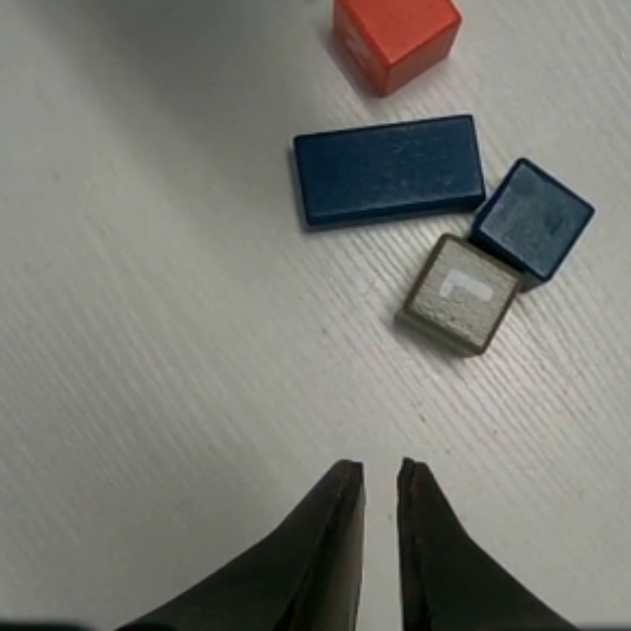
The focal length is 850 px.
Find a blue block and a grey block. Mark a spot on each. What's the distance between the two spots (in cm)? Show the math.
Blue block: at (400, 170), depth ≈ 27.7 cm
Grey block: at (462, 298), depth ≈ 26.4 cm
Gap in the image plane ≈ 4.7 cm
Depth gap = 27.7 − 26.4 = 1.3 cm
Distance = √(gap in the image plane² + depth gap²) = √(4.7² + 1.3²) = 4.9 cm
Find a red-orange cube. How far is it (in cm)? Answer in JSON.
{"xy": [395, 16], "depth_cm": 26.2}
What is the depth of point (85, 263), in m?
0.280
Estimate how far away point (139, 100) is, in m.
0.281
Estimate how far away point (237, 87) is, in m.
0.285
